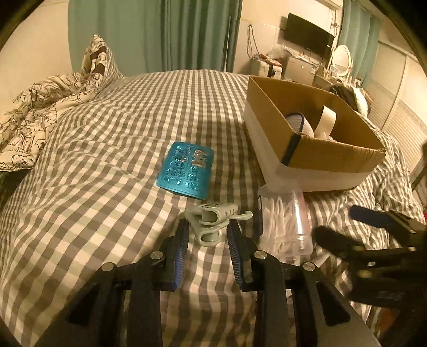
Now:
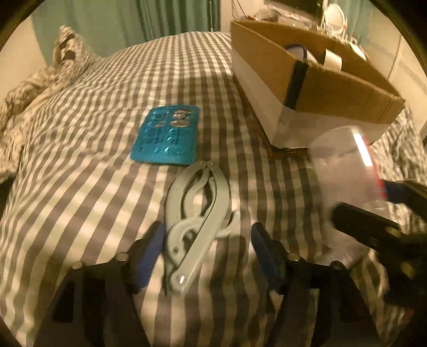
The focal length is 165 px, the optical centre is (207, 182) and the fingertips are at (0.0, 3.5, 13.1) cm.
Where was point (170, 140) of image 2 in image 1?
[190, 176]
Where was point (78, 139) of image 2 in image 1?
[108, 156]
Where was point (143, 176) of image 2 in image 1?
[169, 201]
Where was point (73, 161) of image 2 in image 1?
[111, 177]
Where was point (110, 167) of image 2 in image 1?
[143, 189]
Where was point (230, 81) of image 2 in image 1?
[241, 128]
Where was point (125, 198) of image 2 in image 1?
[158, 214]
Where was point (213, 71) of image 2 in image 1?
[227, 117]
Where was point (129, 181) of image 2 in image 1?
[161, 203]
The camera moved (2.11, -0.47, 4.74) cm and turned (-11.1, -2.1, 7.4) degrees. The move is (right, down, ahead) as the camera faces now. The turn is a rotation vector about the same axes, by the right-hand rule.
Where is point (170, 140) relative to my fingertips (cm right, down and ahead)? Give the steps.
Same point in image 1: (190, 176)
Lens distortion: too large to triangulate
Depth by eye ≈ 17.3 cm
Right of the camera ≈ -4.1 cm
Down from the camera ≈ -4.7 cm
From the fingertips = (right, down, depth) − fingertips = (-4.1, -4.7, 17.3) − (0.0, 3.5, 13.1) = (-4.1, -8.2, 4.2) cm
Between the fingers? no
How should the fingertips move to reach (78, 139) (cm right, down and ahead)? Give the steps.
Same point in image 1: (108, 156)
Lens distortion: too large to triangulate
Depth by eye ≈ 15.7 cm
Right of the camera ≈ -16.4 cm
Down from the camera ≈ -5.5 cm
From the fingertips = (right, down, depth) − fingertips = (-16.4, -5.5, 15.7) − (0.0, 3.5, 13.1) = (-16.4, -9.0, 2.6) cm
Between the fingers? no
